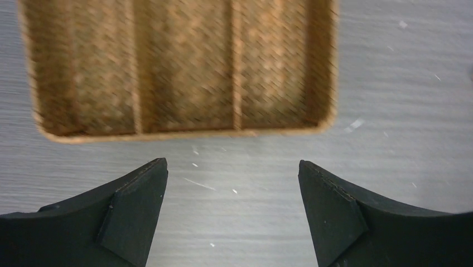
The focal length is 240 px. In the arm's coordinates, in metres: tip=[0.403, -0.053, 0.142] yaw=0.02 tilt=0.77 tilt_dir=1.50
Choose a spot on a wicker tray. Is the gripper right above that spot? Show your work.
Wicker tray: pixel (153, 69)
Going straight down, the gripper lands at: (224, 139)
Gap right in the picture ≈ -0.074 m
Gap up in the picture ≈ 0.075 m
Picture right, in the arm's axes = (cos(yaw), sin(yaw)) = (cos(0.02), sin(0.02)) = (1.000, 0.020)
Picture up, in the arm's axes = (-sin(yaw), cos(yaw)) = (-0.020, 1.000)
Move = gap right × picture right + gap up × picture up = -0.074 × (1.000, 0.020) + 0.075 × (-0.020, 1.000) = (-0.075, 0.074) m
New position = tip + move = (0.403, -0.053) + (-0.075, 0.074) = (0.328, 0.021) m
Distance to move = √((-0.075)² + 0.074²) = 0.105 m
Lined up (within 0.02 m)? 0.105 ≥ 0.02, so no
